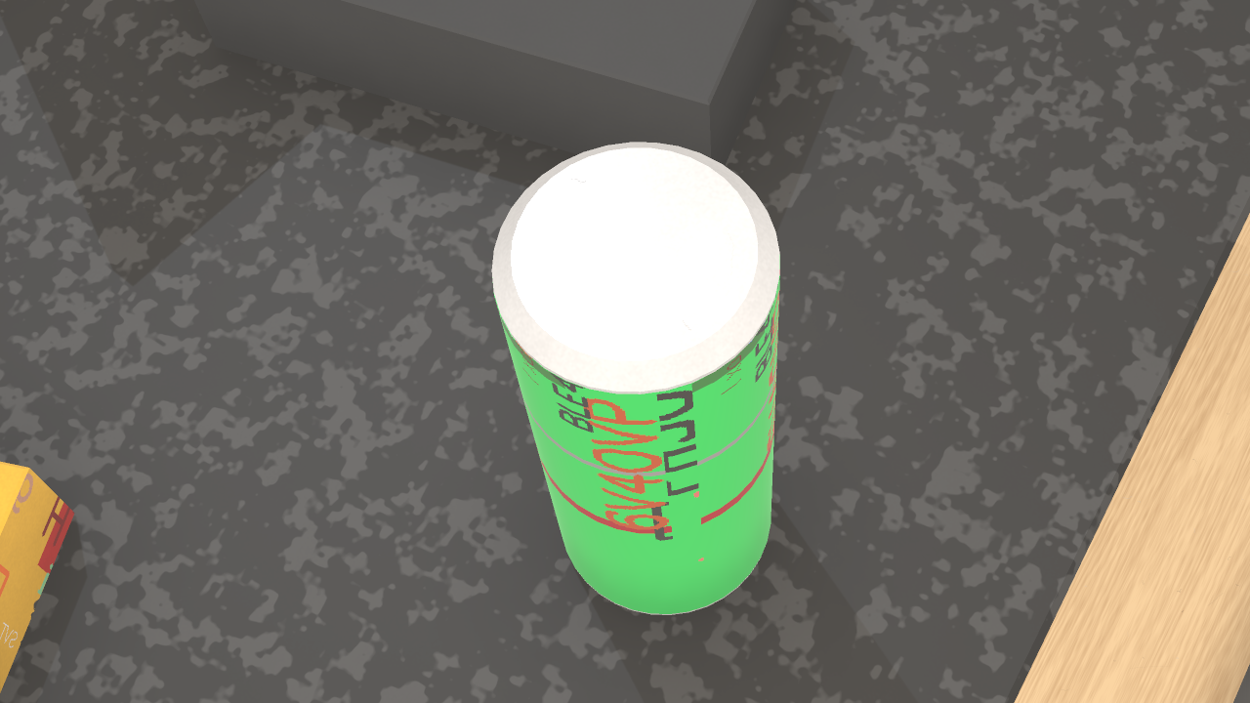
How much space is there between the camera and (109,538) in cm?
42.3

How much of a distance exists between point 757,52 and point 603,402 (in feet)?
0.629

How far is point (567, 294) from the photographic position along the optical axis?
29.3cm

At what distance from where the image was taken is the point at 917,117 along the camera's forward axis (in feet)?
1.528

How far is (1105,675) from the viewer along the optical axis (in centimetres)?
111.8

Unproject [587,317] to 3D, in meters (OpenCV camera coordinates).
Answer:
(-0.007, -0.006, 0.290)

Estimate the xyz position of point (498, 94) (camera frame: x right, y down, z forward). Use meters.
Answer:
(-0.035, -0.072, 0.454)

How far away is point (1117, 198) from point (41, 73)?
318 mm

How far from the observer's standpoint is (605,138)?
45.3 centimetres

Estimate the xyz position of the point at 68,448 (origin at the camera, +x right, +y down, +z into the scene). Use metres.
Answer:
(-0.148, 0.026, 0.435)

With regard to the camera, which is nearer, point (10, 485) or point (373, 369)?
point (10, 485)

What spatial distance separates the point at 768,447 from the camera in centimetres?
35.1

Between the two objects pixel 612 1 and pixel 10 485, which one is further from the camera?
pixel 612 1

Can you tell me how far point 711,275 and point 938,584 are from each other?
14.5 centimetres

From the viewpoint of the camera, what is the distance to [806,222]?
452 mm

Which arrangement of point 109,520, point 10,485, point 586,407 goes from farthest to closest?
point 109,520 > point 10,485 > point 586,407

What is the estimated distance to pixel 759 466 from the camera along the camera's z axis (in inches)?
13.74

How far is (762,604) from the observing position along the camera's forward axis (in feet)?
1.322

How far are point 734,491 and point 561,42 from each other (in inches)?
5.76

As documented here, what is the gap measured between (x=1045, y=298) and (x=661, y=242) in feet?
0.577

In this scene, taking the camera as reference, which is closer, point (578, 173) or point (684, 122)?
point (578, 173)

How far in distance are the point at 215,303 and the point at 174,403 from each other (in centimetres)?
3.2

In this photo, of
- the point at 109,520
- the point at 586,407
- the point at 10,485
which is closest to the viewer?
the point at 586,407
